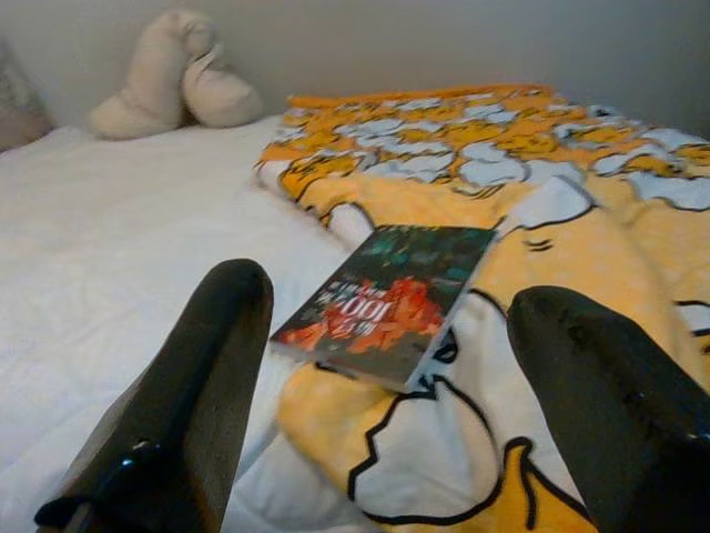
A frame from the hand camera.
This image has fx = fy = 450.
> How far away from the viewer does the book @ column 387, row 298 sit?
approx. 15.4 in
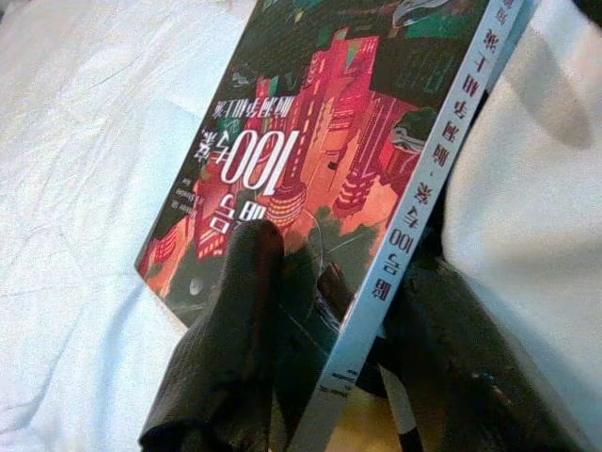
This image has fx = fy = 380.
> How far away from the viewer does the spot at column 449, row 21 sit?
approx. 3.6 in
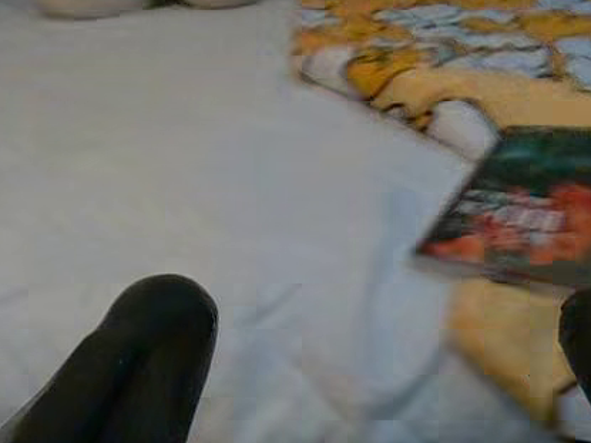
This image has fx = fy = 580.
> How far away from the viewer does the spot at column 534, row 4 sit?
approx. 41.8 in
